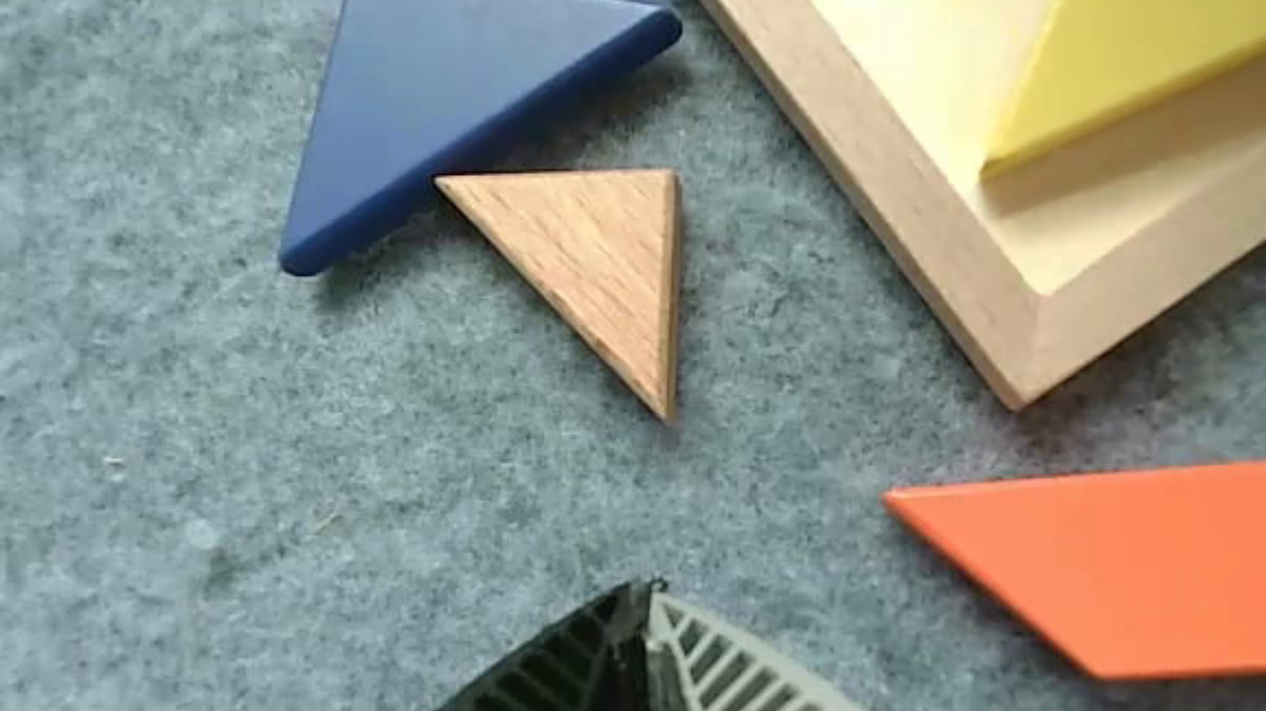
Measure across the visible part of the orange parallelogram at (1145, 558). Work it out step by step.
Physical size ≈ 2.5 cm
Edge pixels: (1140, 470), (1153, 675)
Apparent size = √((1153 - 1140)² + (675 - 470)²) = 205 px
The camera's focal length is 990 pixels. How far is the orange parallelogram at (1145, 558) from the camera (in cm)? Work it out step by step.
Depth = focal length × physical size / apparent size = 990 × 2.5 / 205 = 12.1 cm
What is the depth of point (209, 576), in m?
0.147
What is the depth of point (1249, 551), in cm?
11.8
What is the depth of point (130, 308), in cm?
15.2
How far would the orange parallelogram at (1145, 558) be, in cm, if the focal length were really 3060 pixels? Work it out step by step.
Depth = focal length × physical size / apparent size = 3060 × 2.5 / 205 = 37.3 cm
